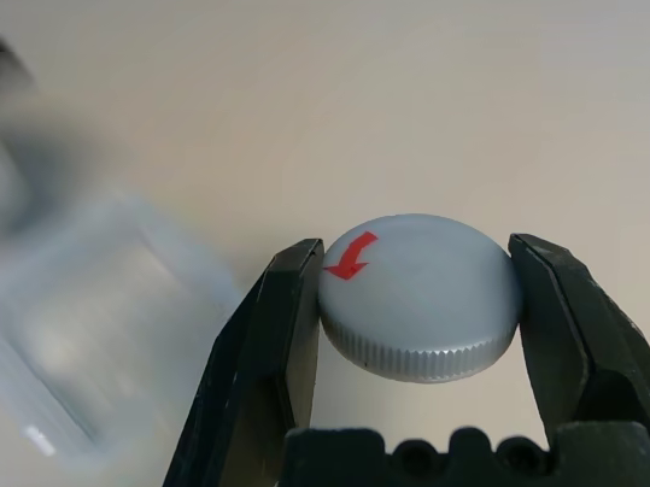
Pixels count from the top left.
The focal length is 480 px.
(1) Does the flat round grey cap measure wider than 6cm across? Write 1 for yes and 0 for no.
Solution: 0
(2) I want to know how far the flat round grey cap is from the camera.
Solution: 10.9cm.
